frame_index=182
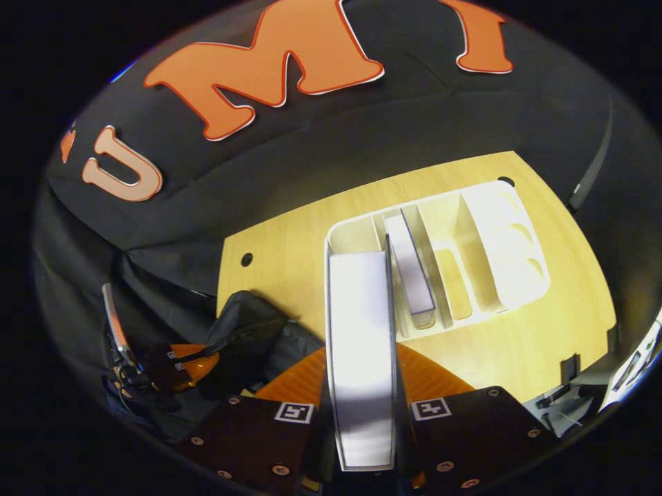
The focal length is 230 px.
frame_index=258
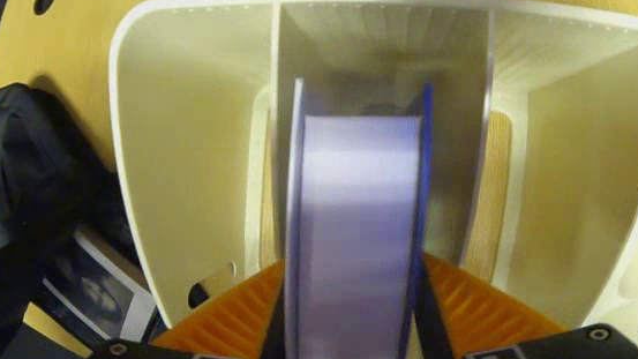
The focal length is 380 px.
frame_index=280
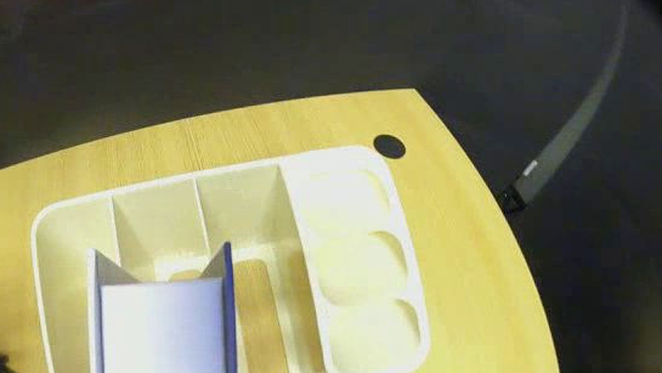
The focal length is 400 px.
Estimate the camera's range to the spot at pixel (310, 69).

Estimated at 22.3 inches.

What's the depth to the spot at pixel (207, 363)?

Roughly 3.3 inches from the viewpoint.

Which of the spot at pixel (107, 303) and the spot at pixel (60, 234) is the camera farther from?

The spot at pixel (60, 234) is further.

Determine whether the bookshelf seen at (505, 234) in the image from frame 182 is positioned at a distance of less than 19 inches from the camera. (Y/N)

Y

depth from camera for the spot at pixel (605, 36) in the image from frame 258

Its depth is about 4.4 inches.

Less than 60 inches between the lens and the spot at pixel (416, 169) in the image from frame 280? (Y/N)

Y

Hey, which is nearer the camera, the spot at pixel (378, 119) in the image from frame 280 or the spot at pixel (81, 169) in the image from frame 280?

The spot at pixel (81, 169) in the image from frame 280 is in front.

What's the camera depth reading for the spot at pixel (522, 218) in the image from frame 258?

It's about 11.2 inches away.

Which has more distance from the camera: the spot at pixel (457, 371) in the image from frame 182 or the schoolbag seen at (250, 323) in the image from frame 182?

The schoolbag seen at (250, 323) in the image from frame 182 sits farther back.

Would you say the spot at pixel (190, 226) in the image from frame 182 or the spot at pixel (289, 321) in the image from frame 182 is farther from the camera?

My answer is the spot at pixel (190, 226) in the image from frame 182.

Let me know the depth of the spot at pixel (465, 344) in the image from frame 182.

The depth is 14.2 inches.

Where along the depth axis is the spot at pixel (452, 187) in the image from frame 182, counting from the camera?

About 21.4 inches from the camera.

